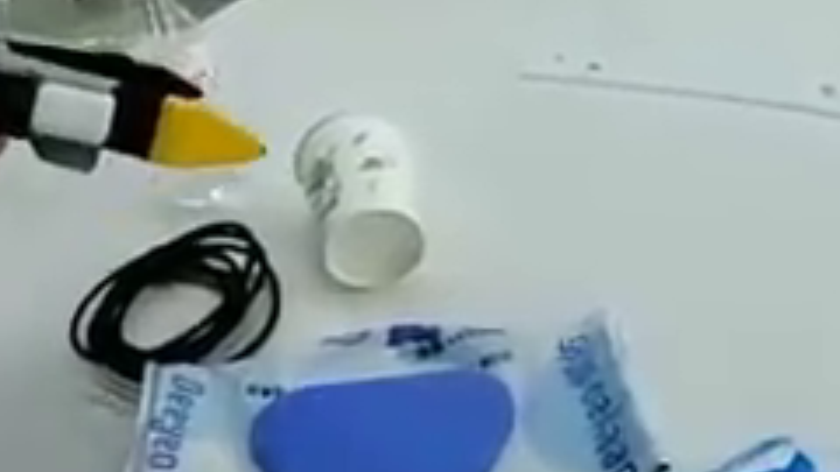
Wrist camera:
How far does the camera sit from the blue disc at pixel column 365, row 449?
The depth is 0.288 metres.
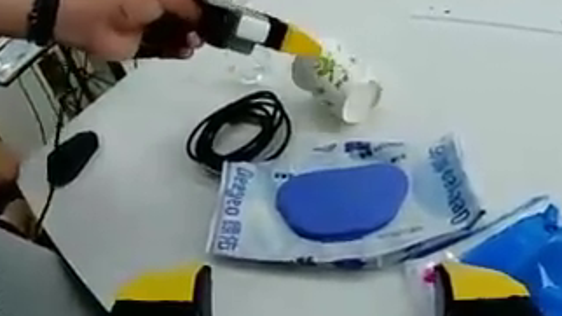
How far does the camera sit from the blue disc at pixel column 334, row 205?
The depth is 0.287 metres.
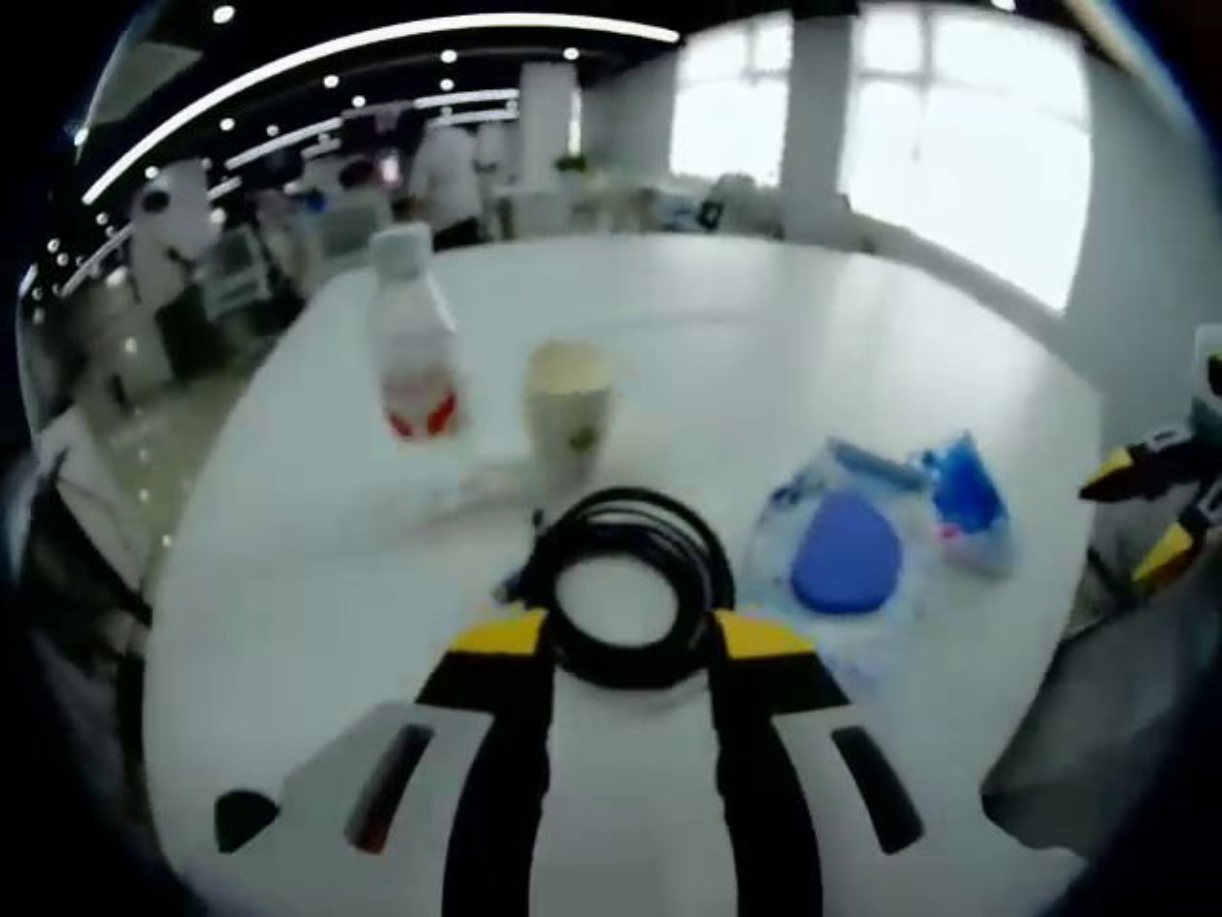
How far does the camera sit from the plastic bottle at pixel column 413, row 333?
The depth is 0.179 metres.
